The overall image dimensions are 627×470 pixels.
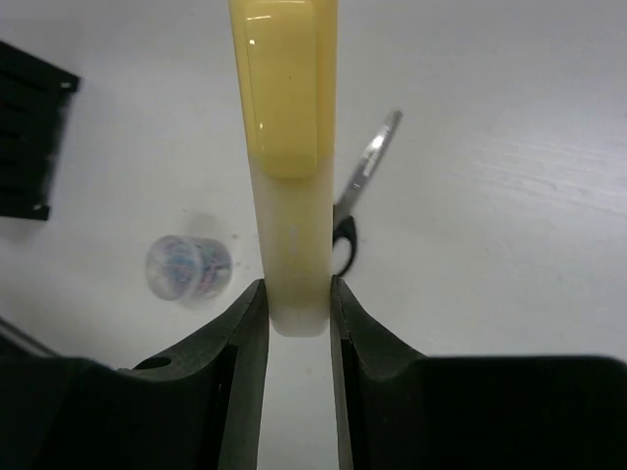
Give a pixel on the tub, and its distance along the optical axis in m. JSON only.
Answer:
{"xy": [188, 267], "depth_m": 0.347}

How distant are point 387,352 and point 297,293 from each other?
60mm

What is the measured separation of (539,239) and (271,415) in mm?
268

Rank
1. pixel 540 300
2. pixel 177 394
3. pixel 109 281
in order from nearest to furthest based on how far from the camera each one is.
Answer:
pixel 177 394, pixel 540 300, pixel 109 281

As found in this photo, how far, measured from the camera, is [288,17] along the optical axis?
0.255ft

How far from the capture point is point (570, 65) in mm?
277

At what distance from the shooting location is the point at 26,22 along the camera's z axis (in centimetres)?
54.0

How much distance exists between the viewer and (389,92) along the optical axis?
328 millimetres

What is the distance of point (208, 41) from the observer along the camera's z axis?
410 millimetres

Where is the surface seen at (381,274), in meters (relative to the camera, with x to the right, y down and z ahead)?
(0.056, 0.032, 0.320)

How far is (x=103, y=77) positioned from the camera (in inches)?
18.55

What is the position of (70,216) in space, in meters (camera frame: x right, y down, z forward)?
(-0.300, -0.023, 0.478)

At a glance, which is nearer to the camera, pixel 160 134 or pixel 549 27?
pixel 549 27

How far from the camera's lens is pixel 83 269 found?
46.3 centimetres

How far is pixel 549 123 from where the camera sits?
0.916 feet

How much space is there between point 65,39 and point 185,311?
399 mm

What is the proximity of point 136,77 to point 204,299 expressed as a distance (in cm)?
27.1

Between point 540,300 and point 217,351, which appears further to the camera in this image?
point 540,300

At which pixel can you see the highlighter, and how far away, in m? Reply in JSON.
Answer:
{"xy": [290, 145], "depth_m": 0.095}

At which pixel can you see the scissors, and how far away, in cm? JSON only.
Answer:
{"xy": [369, 163], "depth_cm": 33.1}
